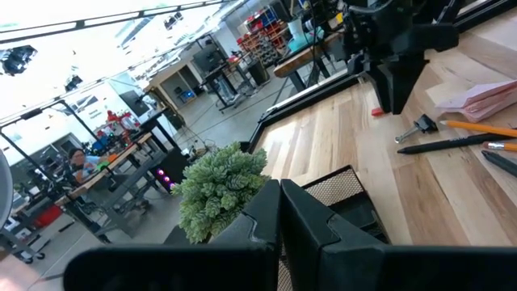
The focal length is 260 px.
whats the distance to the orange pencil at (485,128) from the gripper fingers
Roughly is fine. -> 32 cm
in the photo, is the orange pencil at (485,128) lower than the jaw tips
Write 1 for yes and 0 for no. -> 0
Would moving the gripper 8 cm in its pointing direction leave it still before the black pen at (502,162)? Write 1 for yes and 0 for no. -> 1
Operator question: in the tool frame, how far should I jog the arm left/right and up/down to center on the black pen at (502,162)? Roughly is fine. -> 23 cm to the right, 5 cm down
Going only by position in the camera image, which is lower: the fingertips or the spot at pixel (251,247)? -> the spot at pixel (251,247)
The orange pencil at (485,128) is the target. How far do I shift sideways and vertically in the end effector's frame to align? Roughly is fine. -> 25 cm to the right, 3 cm down
